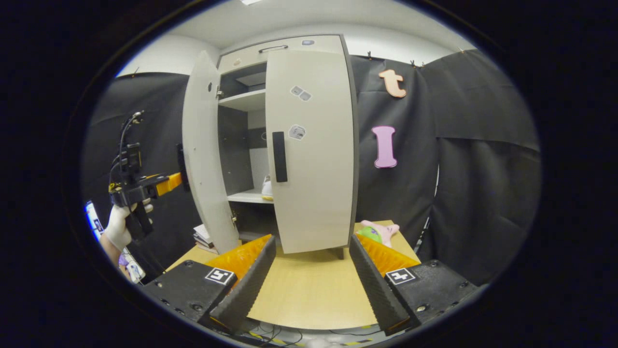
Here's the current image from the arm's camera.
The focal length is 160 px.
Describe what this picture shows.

A fisheye view past two gripper fingers of a pale cabinet with its left door open, standing on a light wood surface with black curtains around it and a gloved hand with another device at left.

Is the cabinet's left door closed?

No, it's open

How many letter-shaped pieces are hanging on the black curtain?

Two

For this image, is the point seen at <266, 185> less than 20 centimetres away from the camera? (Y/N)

N

